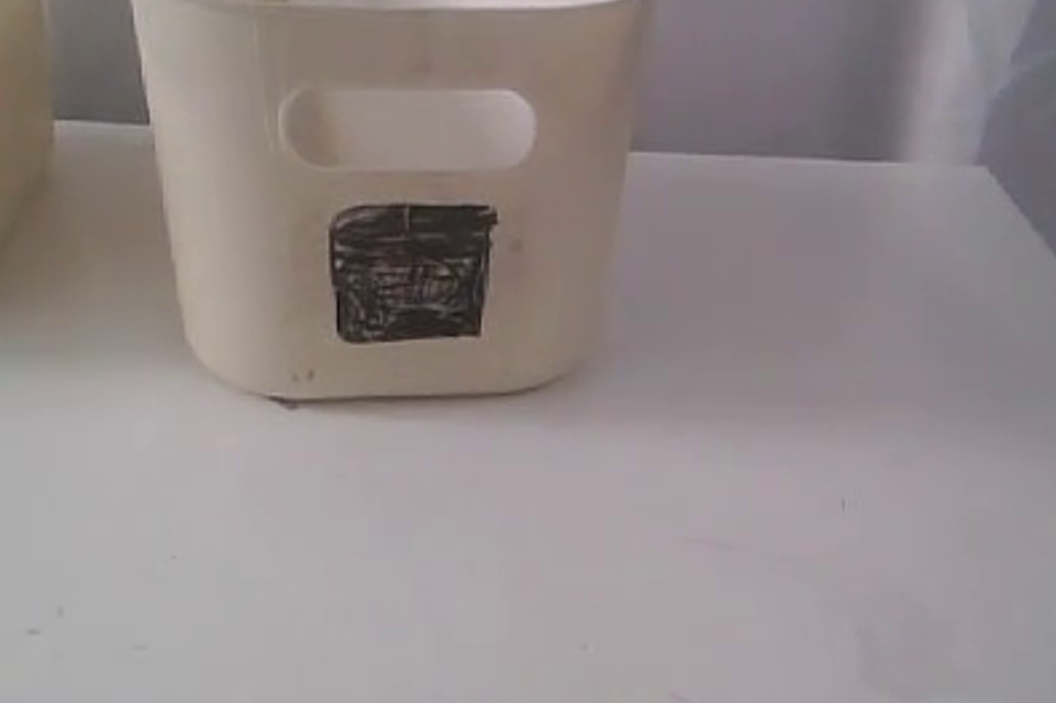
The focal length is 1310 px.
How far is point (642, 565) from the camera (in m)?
0.428
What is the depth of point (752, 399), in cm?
51.7
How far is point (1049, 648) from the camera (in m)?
0.402
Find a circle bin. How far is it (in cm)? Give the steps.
Pixel: (399, 271)
Edges: (159, 141), (617, 205)
Span in pixels = sqrt((617 - 159)^2 + (205 - 141)^2) = 462 px
Actual span: about 15.1 cm
Distance = focal length * actual span / span in pixels = 1310 * 15.1 / 462 = 42.8 cm
